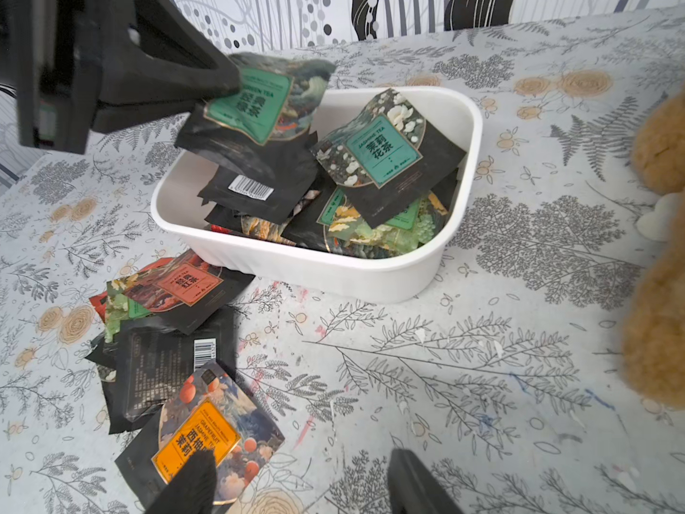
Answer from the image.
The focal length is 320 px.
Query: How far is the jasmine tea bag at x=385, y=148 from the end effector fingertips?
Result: 21.2 cm, roughly.
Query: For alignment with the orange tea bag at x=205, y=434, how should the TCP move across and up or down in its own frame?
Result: Move 6.6 cm left and 9.3 cm down.
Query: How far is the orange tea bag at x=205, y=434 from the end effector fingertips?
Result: 14.4 cm, roughly.
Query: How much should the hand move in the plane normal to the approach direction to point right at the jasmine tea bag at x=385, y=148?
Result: Go 6.0 cm right and 6.6 cm up.
